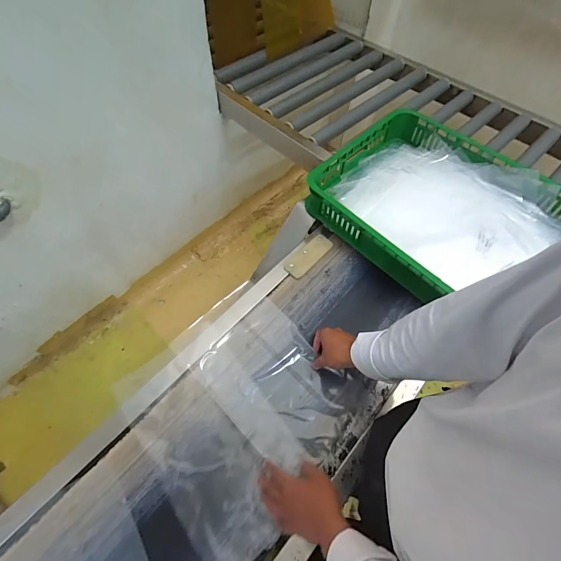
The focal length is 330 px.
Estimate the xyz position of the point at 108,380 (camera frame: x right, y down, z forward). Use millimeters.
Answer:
(-686, 400, 1301)

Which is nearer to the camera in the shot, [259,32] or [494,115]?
[494,115]

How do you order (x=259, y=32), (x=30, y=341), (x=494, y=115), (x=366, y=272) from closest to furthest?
(x=366, y=272) → (x=494, y=115) → (x=30, y=341) → (x=259, y=32)

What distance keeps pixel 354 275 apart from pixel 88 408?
3.715 ft

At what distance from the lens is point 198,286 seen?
4.994 feet

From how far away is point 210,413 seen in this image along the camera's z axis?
610mm

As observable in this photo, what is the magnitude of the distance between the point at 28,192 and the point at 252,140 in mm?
905

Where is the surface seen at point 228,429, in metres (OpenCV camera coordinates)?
(-0.096, 0.276, 0.602)

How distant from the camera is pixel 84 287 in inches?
48.67

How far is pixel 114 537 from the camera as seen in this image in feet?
1.710

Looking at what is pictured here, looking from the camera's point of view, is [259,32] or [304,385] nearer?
[304,385]

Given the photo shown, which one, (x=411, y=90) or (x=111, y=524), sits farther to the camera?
(x=411, y=90)

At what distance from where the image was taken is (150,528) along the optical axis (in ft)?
1.743

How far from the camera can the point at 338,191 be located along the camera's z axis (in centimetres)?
86.7

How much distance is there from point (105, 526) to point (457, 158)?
1.075m

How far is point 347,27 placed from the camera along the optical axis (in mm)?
1299

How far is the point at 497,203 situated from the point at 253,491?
816 millimetres

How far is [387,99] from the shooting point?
111.1 centimetres

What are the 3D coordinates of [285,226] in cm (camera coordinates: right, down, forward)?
(1.4, -14.5, 87.4)

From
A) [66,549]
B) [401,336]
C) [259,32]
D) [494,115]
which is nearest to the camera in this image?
[401,336]

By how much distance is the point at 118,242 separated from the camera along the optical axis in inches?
49.75

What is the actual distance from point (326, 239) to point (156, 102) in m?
0.884

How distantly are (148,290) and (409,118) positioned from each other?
3.972 ft
